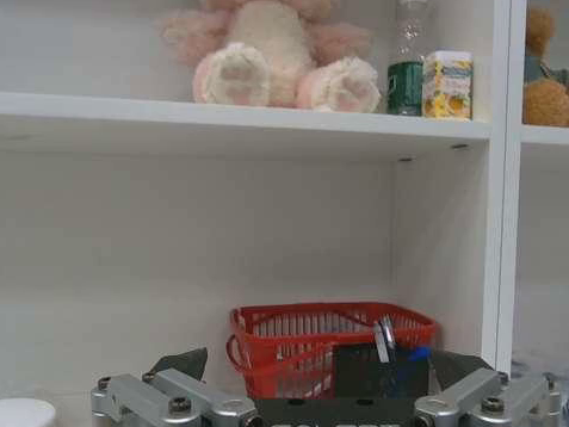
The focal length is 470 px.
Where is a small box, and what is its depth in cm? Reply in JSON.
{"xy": [449, 70], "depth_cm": 50.2}
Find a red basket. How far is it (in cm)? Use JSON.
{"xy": [282, 345], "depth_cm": 50.5}
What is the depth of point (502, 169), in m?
0.491
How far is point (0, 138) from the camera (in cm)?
50.1
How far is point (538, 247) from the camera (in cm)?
78.8
